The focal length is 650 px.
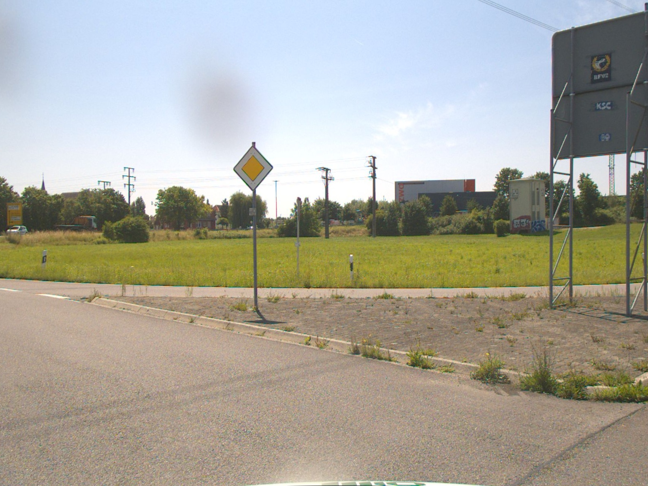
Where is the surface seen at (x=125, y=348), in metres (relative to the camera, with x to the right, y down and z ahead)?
(-2.74, 1.39, 9.11)

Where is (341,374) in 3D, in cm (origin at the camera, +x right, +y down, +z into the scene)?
(19, 140, 736)

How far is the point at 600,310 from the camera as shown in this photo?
1203 centimetres

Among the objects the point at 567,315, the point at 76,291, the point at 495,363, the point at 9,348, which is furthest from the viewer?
the point at 76,291

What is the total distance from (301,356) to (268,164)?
4.76 m

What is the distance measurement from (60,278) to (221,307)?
477 inches

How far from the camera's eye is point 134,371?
748 cm

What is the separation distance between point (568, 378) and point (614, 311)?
6.01 metres

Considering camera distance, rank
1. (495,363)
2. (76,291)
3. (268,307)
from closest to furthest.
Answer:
(495,363), (268,307), (76,291)

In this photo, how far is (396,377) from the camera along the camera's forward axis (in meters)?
7.15

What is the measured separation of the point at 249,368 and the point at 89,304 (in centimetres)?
787

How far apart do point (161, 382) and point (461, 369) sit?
133 inches

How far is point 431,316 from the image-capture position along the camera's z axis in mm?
11180

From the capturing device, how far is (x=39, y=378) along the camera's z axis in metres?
7.25

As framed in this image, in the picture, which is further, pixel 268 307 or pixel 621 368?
pixel 268 307

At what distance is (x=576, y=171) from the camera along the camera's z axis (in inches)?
521

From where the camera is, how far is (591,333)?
9252 mm

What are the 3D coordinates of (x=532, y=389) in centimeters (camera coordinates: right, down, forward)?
(214, 143, 667)

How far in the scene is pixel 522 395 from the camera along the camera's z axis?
6495mm

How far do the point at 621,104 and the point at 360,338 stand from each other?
7.41 meters

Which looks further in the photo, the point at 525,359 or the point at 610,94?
the point at 610,94

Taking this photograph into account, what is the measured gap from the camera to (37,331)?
34.4 feet

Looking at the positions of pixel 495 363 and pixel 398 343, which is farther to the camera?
pixel 398 343
